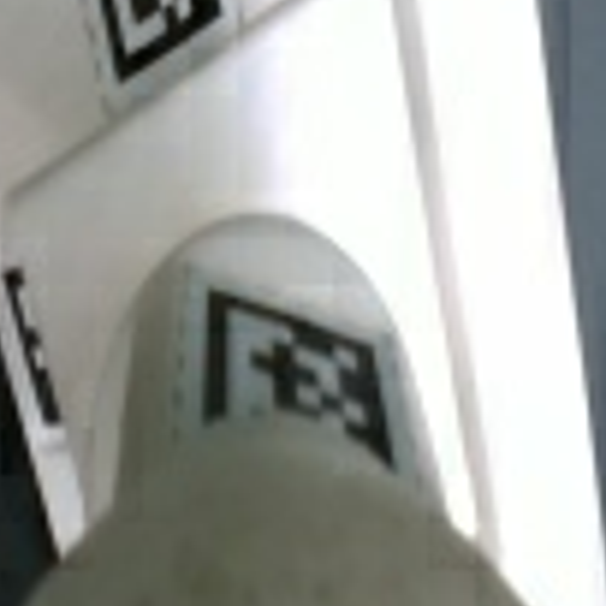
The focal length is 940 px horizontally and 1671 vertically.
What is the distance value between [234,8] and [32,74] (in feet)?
0.127

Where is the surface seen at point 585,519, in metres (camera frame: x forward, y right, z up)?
(0.199, 0.057, -0.025)

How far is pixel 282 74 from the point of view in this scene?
14.7 cm

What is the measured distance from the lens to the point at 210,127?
0.145 meters

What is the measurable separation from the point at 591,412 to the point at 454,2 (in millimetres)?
84

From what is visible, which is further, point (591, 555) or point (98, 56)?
point (591, 555)

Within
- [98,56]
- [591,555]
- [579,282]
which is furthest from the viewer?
[579,282]

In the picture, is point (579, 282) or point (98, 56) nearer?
point (98, 56)

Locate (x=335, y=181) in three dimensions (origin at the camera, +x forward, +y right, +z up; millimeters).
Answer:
(150, 5, 11)

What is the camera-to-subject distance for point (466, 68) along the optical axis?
0.175 m

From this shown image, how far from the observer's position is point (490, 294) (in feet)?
0.608

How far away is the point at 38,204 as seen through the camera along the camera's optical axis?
14.2 centimetres

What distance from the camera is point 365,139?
0.495 feet

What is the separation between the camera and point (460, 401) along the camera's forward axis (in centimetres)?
19.7

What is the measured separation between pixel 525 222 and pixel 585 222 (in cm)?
4.4

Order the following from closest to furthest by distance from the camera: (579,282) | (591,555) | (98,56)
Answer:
1. (98,56)
2. (591,555)
3. (579,282)

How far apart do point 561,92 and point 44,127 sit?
0.370 feet

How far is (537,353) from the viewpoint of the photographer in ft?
0.622

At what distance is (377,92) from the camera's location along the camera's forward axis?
0.151 meters

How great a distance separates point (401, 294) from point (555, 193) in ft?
0.143

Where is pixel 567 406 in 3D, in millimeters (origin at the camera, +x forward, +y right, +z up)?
(193, 52, -12)
